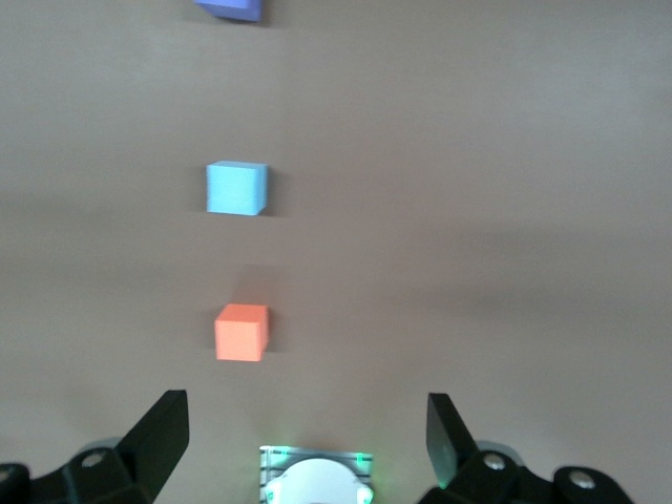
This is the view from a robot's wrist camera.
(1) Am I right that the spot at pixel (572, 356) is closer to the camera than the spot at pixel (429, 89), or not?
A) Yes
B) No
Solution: B
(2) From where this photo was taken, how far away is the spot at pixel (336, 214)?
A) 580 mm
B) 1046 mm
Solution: A
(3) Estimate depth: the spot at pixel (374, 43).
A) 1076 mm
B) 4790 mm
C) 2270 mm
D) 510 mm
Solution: D
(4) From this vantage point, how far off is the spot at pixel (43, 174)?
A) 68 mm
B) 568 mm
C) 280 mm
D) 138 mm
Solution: B
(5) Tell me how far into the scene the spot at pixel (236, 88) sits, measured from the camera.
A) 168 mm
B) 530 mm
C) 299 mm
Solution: B
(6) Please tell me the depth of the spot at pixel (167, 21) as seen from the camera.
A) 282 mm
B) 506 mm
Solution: B
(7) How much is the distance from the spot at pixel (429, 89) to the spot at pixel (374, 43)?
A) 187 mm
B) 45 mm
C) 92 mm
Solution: C
